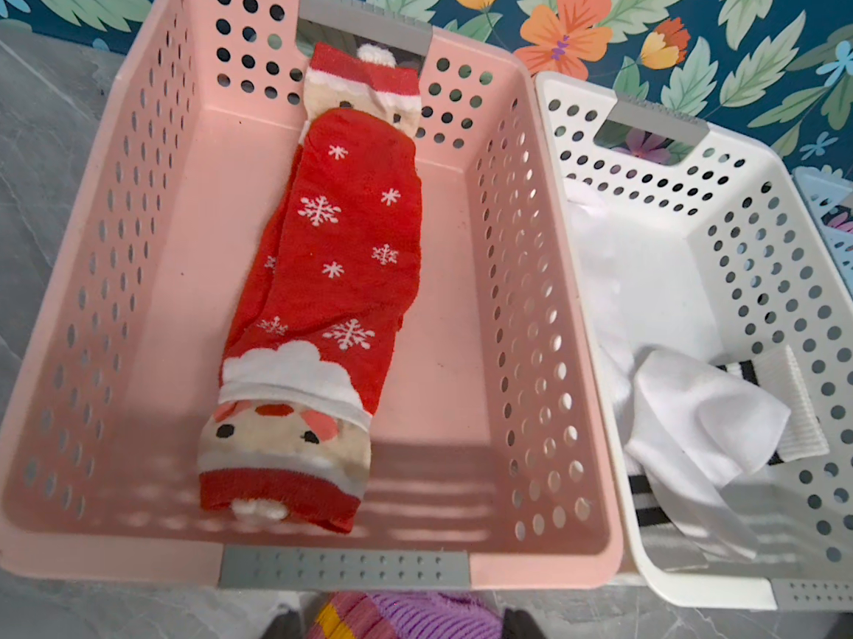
Quick check: fingertips to the red Santa sock at column 333, row 281, along the approach axis, how far? -> 199 millimetres
How far left or right of the fingertips is the red Santa sock at column 333, row 281? -> 43 millimetres left
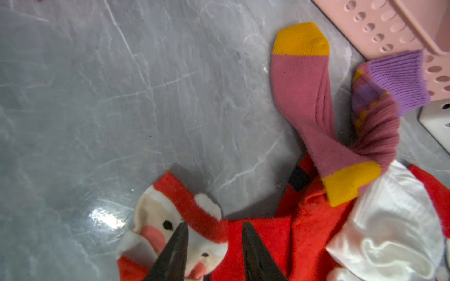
Quick check: fingertips to the pink basket at column 386, row 27, along the approach axis, how far? -> 126 millimetres
How far left or right of the fingertips is the pink basket at column 386, row 27? -> 169 millimetres right
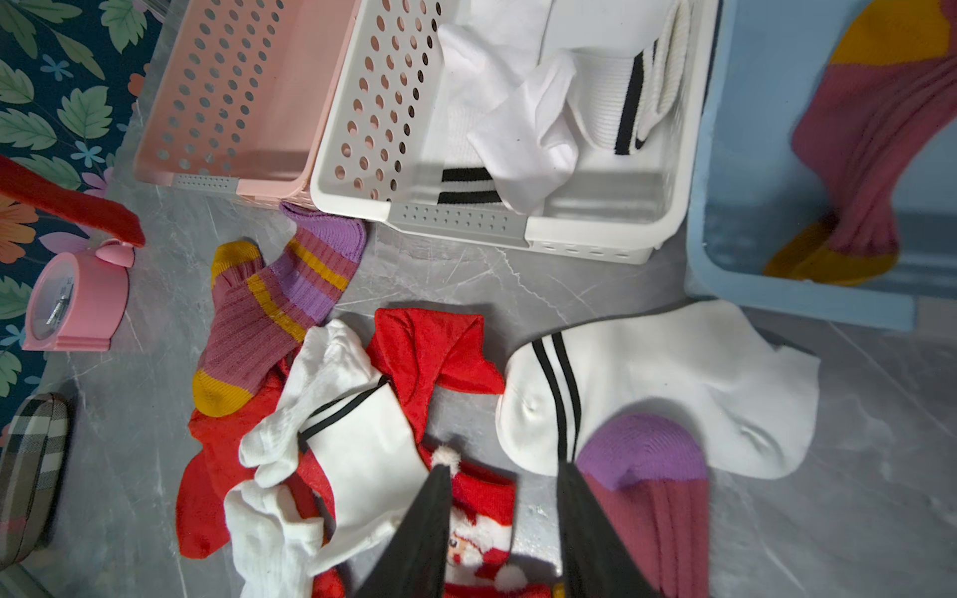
Quick check: fingertips to the white ankle sock at column 689, row 366, along the approach axis, how far? -> 93 millimetres
How far left or right of the fingertips is the blue basket at column 759, row 196? -> 154 millimetres right
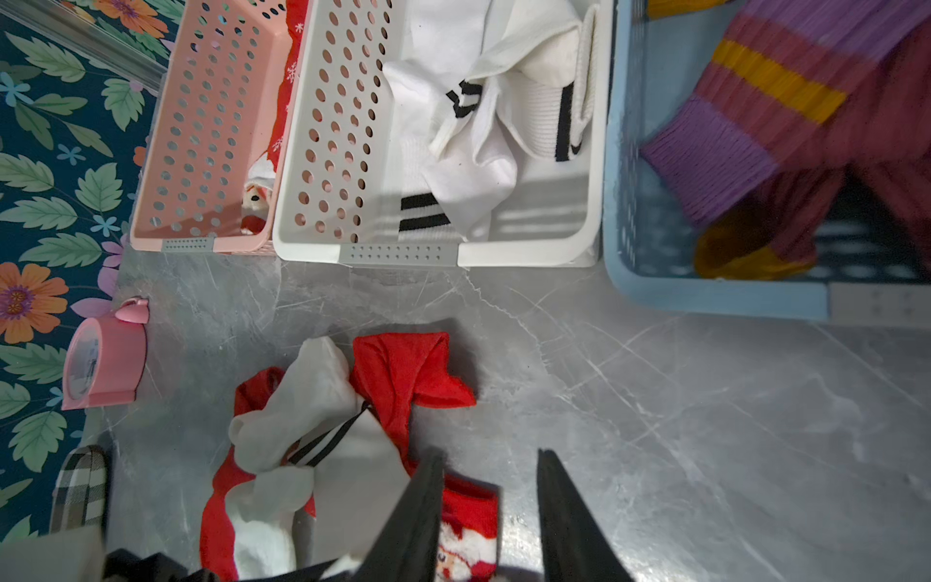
Quick check: fingertips to the blue basket at column 864, row 287, along the approach axis, how far? -> 24 millimetres
How far left or right of the fingertips is the blue basket at column 864, row 287? -> 114 millimetres right
